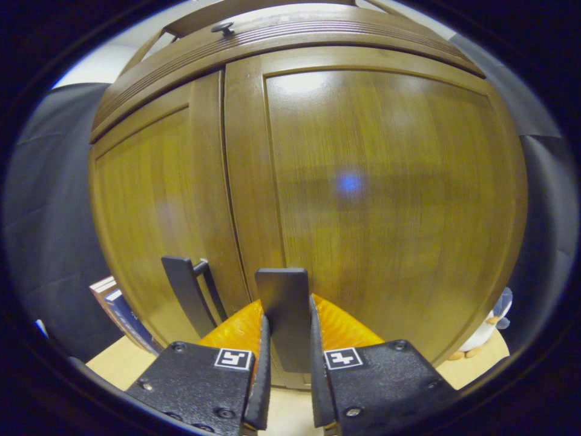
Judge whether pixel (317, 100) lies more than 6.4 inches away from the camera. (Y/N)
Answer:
N.
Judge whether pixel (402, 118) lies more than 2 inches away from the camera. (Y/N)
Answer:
Y.
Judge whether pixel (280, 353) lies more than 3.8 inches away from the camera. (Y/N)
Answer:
Y.
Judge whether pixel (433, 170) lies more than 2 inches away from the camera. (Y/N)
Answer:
Y.
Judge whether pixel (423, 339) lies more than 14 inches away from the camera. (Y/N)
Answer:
N.
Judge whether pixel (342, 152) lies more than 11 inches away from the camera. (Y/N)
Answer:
N.
